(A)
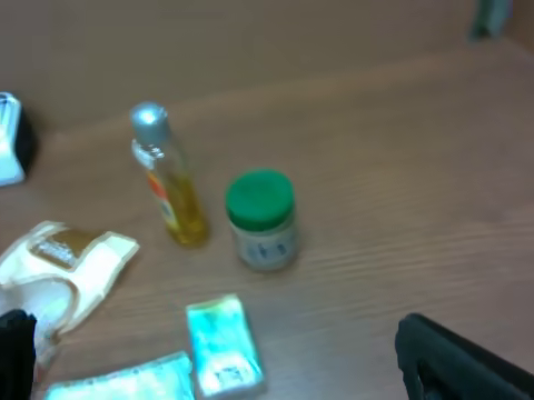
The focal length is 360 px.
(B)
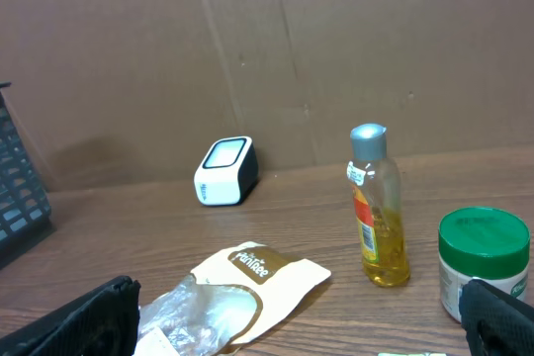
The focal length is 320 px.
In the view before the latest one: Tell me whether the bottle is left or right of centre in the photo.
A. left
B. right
A
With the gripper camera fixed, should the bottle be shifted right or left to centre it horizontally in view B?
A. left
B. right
A
